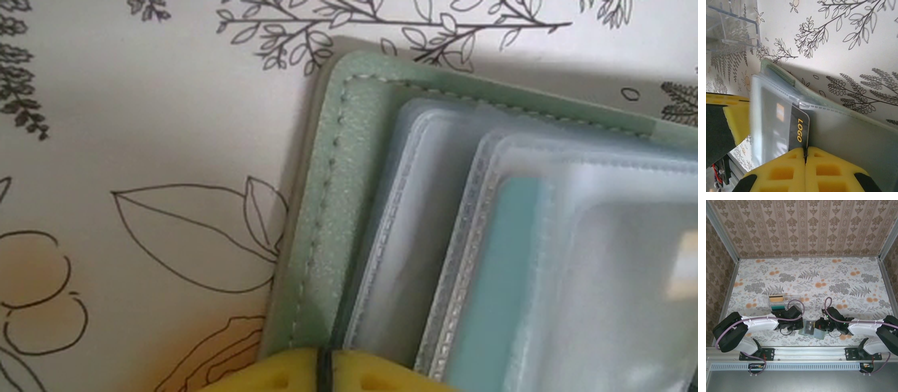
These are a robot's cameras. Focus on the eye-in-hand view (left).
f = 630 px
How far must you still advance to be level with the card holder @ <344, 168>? 0.8 cm
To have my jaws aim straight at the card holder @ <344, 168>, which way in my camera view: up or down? up
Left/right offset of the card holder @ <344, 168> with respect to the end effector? right 0.3 cm
